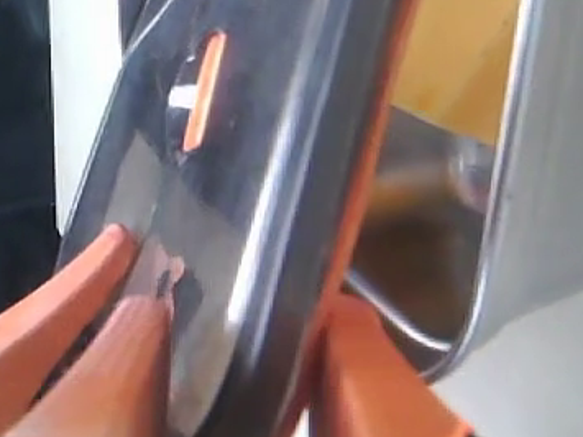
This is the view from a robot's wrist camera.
### Who's closer to the camera, the spot at pixel column 454, row 436 or the spot at pixel column 546, row 354?
the spot at pixel column 454, row 436

### Who's closer to the camera, the spot at pixel column 142, row 401 or the spot at pixel column 501, row 400?
the spot at pixel column 142, row 401

### Who's closer to the camera, the spot at pixel column 28, row 395 or the spot at pixel column 32, row 51?
the spot at pixel column 28, row 395

### Compute the depth of the spot at pixel column 570, row 319 in camera coordinates. Report lengths in centimetres.
about 22 cm

### What's the length of the vector from the spot at pixel column 142, row 401 to the spot at pixel column 454, row 436? Report lengths in centimetres.
about 3 cm

### Can you measure the spot at pixel column 32, row 51 to the spot at pixel column 546, row 354? Report lengths in centimetres.
about 81 cm

